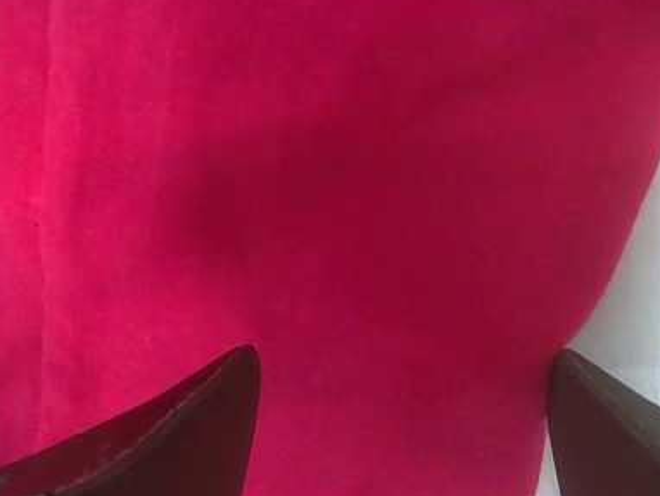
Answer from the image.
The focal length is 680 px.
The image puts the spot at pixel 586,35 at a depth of 128 millimeters.
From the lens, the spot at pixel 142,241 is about 164 millimeters away.
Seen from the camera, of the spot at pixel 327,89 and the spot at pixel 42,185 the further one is the spot at pixel 42,185.
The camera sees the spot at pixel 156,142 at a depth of 157 millimeters.
